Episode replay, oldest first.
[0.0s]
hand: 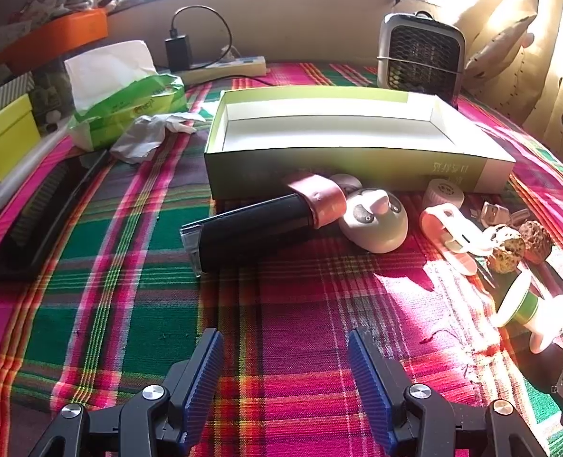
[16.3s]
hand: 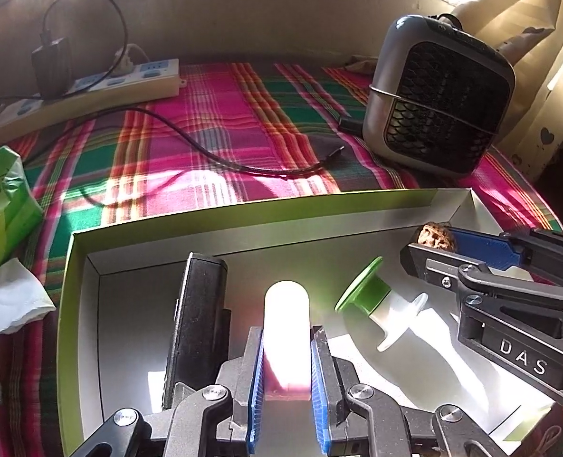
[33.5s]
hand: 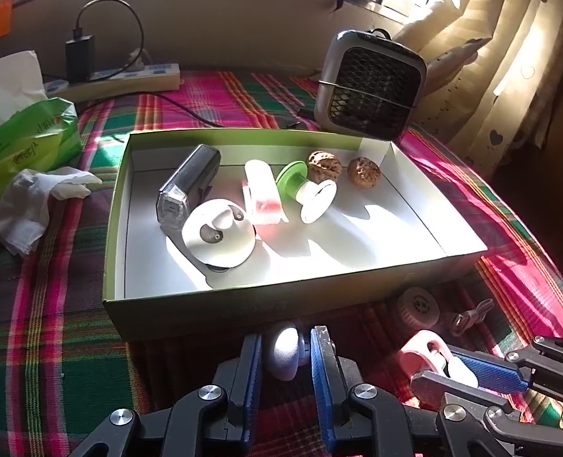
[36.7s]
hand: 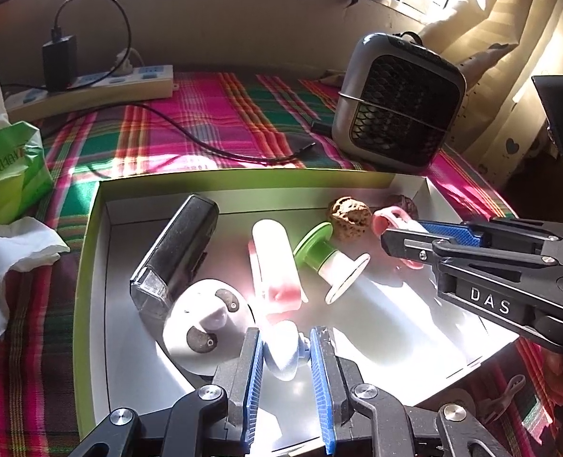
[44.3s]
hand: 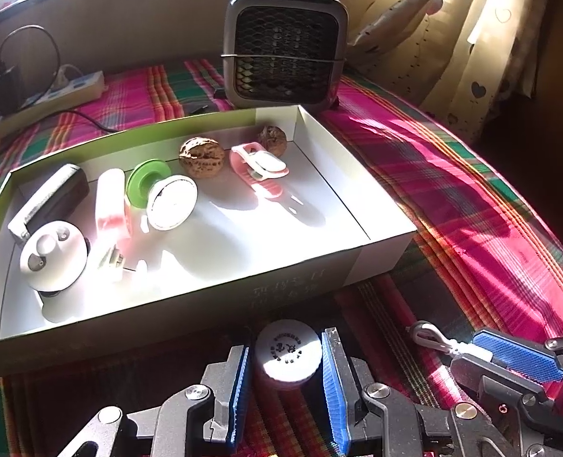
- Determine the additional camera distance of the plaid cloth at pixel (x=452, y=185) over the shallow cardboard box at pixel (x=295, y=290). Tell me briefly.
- Estimated 11.4cm.
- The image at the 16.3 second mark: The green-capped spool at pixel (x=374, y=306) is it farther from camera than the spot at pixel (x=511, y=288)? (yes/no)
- Yes
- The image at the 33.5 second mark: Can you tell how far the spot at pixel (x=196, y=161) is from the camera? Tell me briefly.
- That's 18.7cm.
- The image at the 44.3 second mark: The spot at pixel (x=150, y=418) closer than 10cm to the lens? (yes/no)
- Yes
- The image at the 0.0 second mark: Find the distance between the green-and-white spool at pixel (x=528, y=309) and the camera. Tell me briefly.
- It's 10.0cm away.
